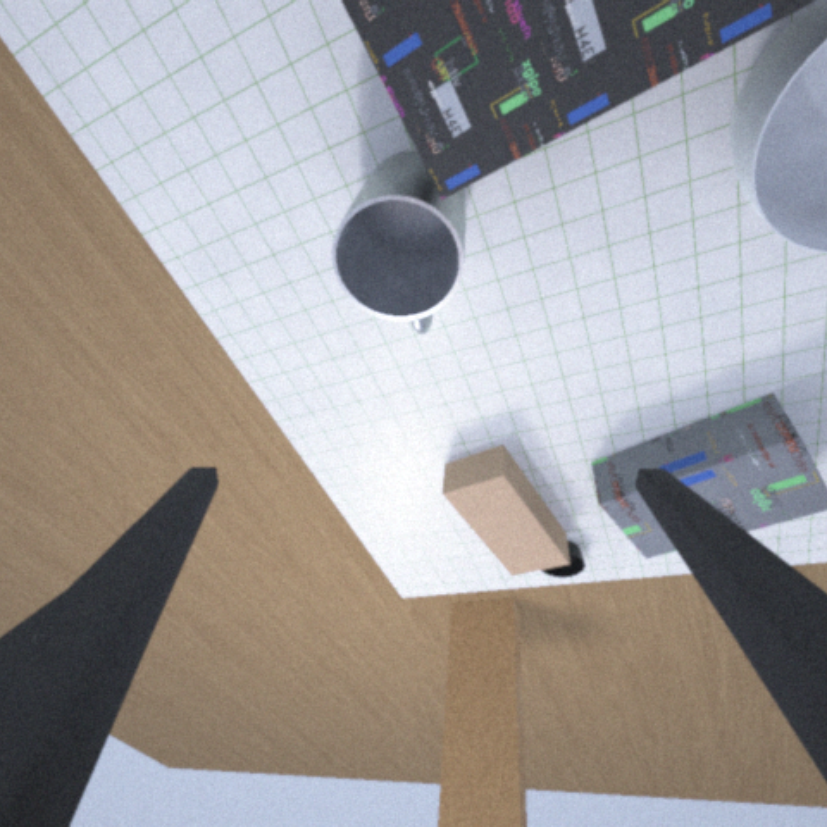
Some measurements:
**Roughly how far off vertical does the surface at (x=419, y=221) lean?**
90 deg

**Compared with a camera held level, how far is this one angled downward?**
48 deg

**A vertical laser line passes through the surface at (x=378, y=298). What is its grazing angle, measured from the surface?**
0 deg

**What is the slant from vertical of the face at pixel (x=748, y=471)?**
90 deg

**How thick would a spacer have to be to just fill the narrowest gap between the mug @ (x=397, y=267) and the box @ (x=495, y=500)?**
18 centimeters

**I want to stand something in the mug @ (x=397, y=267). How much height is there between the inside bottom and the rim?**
9 centimeters

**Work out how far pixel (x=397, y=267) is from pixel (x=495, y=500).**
26 centimeters

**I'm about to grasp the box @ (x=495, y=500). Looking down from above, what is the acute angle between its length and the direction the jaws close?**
55 deg

